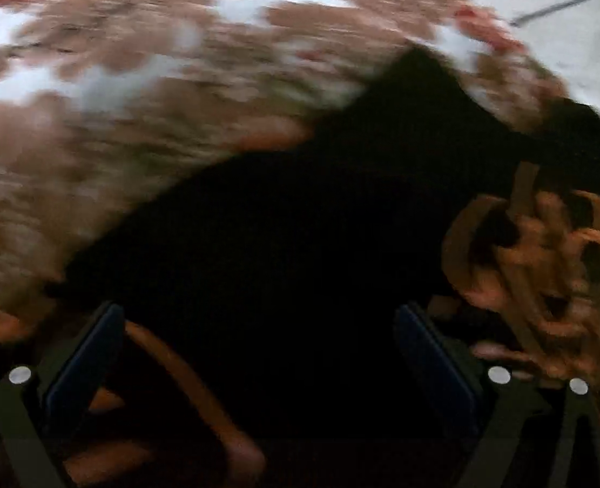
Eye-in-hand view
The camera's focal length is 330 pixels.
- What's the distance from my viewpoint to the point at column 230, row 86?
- The depth of the point at column 230, row 86 is 229 millimeters.
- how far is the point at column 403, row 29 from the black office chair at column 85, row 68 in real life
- I can't tell, because I don't see any black office chair.
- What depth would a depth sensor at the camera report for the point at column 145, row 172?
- The distance between the lens and the point at column 145, row 172 is 173 millimeters.
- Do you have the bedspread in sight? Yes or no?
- Yes.
